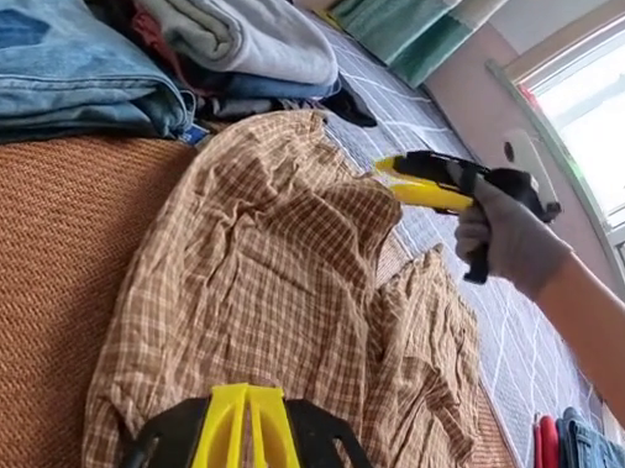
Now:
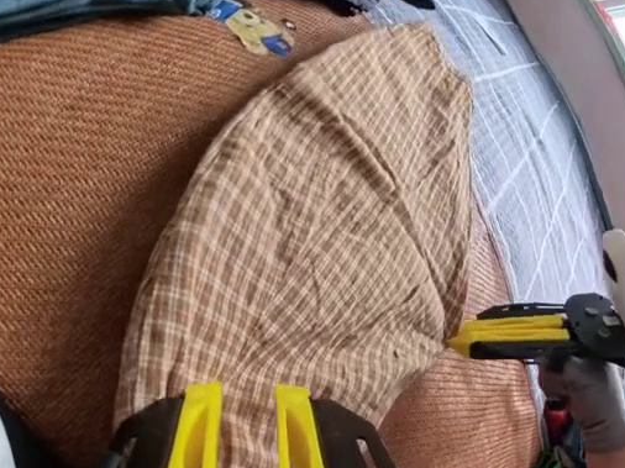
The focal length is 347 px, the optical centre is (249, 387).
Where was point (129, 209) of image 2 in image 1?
[104, 308]
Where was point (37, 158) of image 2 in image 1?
[22, 253]
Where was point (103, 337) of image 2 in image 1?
[73, 432]
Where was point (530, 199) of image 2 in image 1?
[482, 288]
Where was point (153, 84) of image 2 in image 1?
[131, 197]
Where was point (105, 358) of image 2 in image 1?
[75, 454]
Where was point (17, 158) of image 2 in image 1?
[3, 251]
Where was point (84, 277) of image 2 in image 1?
[58, 370]
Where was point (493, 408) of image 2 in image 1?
out of view
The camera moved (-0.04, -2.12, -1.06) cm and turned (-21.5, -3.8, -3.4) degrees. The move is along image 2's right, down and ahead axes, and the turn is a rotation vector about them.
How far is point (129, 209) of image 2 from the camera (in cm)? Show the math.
Same point in image 1: (104, 308)
Lens distortion: too large to triangulate
Depth ≈ 20.1 cm
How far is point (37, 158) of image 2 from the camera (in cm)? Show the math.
Same point in image 1: (22, 253)
Lens distortion: too large to triangulate
Depth ≈ 16.5 cm
